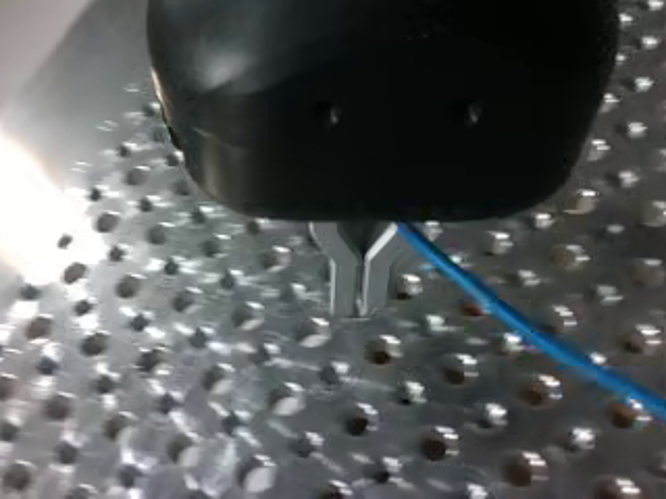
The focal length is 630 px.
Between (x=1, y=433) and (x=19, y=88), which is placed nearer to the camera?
(x=1, y=433)

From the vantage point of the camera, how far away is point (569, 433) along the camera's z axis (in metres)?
0.151

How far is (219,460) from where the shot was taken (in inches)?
6.23

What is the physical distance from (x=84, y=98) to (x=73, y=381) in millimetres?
119

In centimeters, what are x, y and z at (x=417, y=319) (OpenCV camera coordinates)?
(2.3, 1.9, 17.3)

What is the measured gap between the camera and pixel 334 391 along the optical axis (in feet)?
0.539

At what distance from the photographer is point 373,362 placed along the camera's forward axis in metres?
0.168

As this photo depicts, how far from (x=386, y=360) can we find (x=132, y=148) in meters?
0.123

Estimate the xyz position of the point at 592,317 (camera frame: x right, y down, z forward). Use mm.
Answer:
(67, 18, 167)

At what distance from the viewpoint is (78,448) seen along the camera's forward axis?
16.5 centimetres

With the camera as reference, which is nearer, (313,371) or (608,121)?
(313,371)

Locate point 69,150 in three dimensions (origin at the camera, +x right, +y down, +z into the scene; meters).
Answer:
(-0.096, -0.036, 0.229)

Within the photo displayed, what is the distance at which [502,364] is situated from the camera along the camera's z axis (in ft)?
0.534

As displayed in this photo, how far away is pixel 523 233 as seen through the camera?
0.183 m

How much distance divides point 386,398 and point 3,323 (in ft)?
0.392

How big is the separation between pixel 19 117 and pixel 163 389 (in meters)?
0.137

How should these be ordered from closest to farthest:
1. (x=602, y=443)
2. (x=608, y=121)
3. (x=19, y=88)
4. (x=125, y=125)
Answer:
1. (x=602, y=443)
2. (x=608, y=121)
3. (x=125, y=125)
4. (x=19, y=88)

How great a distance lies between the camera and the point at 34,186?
0.222m

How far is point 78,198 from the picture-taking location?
21.6cm

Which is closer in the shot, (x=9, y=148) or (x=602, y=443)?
(x=602, y=443)

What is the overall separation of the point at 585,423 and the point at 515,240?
5.4cm

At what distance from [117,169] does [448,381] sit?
0.444 feet

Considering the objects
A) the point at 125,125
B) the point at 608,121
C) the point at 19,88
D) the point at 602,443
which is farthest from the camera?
the point at 19,88
